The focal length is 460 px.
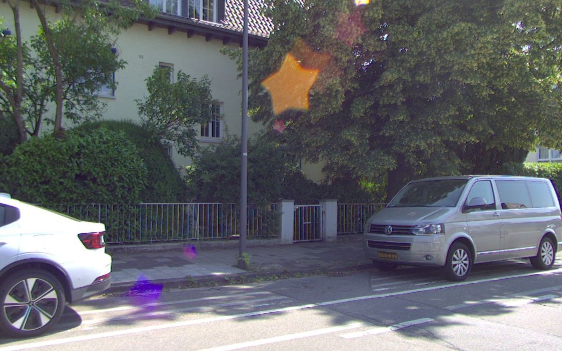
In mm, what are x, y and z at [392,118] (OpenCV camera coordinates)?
(2997, -1493, 12993)

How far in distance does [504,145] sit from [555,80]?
10.9 ft

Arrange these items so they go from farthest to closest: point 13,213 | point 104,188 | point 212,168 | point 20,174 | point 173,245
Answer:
1. point 212,168
2. point 173,245
3. point 104,188
4. point 20,174
5. point 13,213

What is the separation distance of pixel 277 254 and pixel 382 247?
2.46 meters

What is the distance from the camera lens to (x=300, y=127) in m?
14.3

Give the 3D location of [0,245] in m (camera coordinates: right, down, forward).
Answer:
(-2.87, 0.69, 4.48)

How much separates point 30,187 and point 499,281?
904cm

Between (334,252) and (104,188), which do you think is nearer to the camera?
(104,188)

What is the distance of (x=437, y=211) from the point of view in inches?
343

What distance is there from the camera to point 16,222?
470 centimetres

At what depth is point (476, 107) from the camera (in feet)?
46.6

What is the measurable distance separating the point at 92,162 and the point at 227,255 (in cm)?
351

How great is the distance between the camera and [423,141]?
12052mm

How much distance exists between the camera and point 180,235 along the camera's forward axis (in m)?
11.2

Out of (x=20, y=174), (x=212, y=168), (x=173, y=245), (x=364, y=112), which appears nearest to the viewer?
(x=20, y=174)

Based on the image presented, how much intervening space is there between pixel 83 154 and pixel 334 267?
5.81 m

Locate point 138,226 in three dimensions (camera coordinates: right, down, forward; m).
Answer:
(-3.33, 1.14, 10.52)

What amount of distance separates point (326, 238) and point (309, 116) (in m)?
3.45

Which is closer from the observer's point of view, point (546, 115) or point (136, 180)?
point (136, 180)

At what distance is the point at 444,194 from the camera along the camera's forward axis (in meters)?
10.5

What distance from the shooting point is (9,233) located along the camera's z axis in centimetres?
458

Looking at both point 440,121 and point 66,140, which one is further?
point 440,121

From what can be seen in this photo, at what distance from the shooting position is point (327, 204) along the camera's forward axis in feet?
45.0
